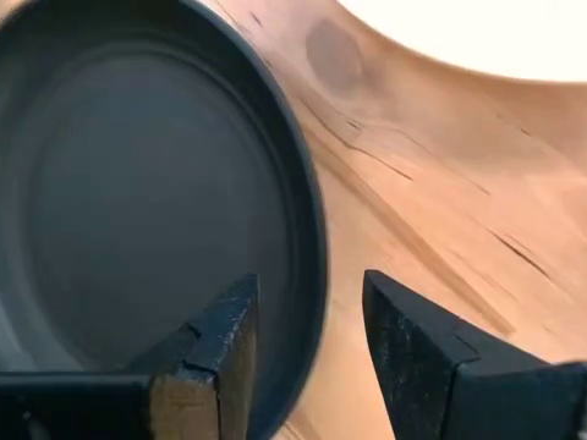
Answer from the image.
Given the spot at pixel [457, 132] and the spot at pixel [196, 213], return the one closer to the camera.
spot at pixel [457, 132]
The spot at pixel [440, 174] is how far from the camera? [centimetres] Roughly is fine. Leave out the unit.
13
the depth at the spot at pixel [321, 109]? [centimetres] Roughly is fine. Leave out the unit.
14
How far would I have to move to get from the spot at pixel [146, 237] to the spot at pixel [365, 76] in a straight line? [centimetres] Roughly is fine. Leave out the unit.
11
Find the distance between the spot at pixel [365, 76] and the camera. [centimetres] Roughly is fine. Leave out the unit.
14
